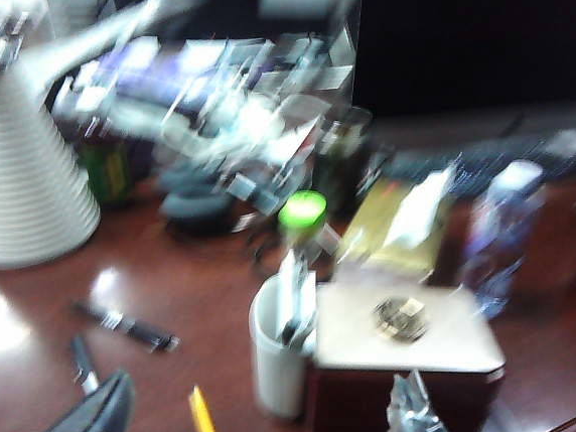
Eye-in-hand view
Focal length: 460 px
please estimate depth for pixel x=303, y=119
Give it in centimeters.
About 104.1 centimetres.
depth of pixel x=313, y=135 relative to pixel x=31, y=319, how much more
Give it in centimeters.
About 14.0 centimetres.
Could you estimate how far pixel x=218, y=0 is from the camera (centimeters)?
About 106.4 centimetres.
What's nearer the camera in this picture, pixel x=95, y=410 or pixel x=370, y=175?
Pixel x=95, y=410.
what depth is pixel x=471, y=370 at
Give it in centimeters.
About 36.1 centimetres.
